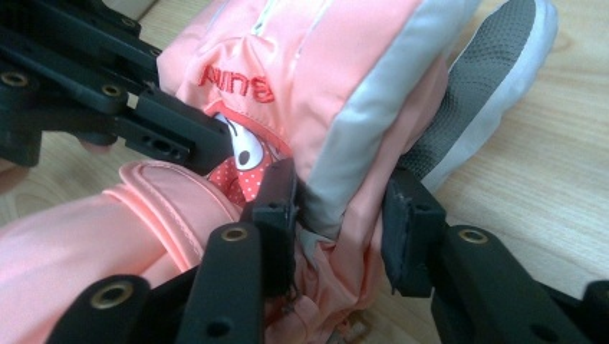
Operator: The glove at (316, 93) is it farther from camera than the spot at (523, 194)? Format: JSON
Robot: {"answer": false}
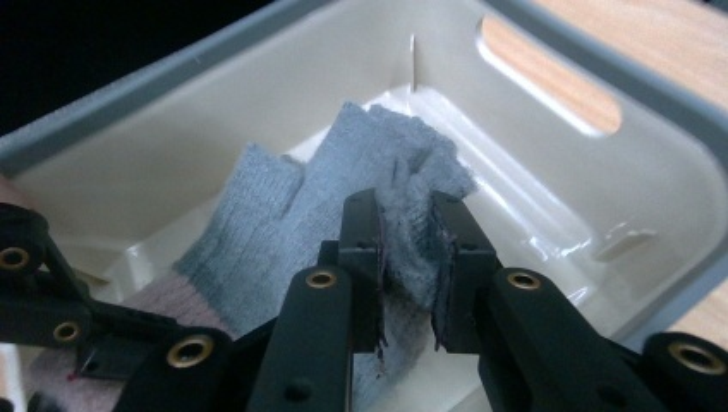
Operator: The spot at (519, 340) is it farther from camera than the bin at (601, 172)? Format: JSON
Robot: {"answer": false}
